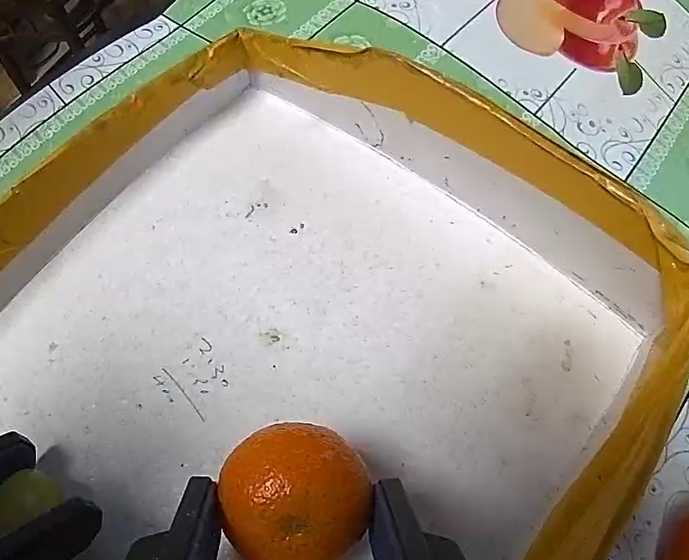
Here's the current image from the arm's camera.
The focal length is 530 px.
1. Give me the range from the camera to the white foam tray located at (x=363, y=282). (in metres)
0.165
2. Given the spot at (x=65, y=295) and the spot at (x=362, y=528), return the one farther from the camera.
spot at (x=65, y=295)
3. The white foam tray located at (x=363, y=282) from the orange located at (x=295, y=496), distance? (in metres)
0.078
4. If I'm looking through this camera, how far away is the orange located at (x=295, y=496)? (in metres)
0.103
